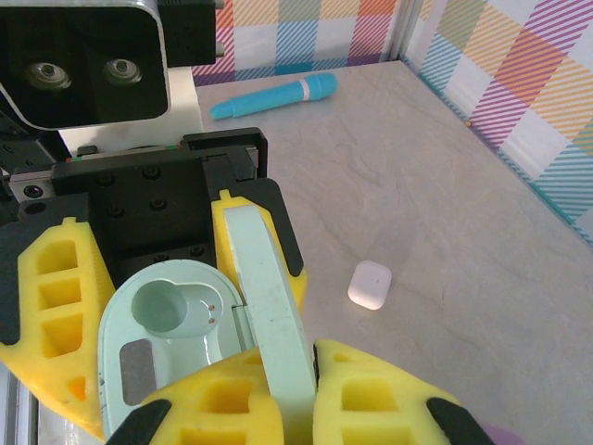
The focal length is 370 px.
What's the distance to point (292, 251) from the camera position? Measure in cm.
12.0 cm
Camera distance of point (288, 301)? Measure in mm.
70 mm
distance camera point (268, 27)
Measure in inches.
27.4 in
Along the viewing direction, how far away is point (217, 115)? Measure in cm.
60.4 cm
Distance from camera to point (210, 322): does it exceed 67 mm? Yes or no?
yes
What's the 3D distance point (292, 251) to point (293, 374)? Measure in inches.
2.3 in
